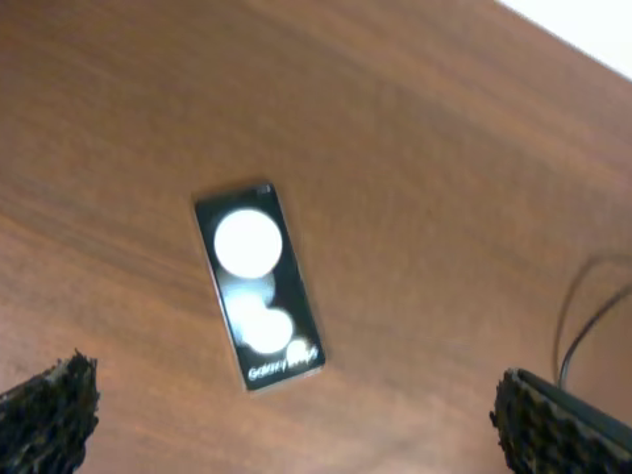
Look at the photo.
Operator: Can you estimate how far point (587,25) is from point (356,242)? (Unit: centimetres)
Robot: Close to 35 centimetres.
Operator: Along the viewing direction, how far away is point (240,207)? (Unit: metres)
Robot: Point (240,207) sits about 0.36 metres away.
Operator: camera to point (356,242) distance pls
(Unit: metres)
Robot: 0.39 metres.
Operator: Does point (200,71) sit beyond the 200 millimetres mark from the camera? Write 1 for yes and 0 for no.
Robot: 1
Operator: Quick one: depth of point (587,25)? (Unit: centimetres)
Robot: Looks like 45 centimetres.
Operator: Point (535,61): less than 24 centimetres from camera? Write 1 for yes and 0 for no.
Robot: 0
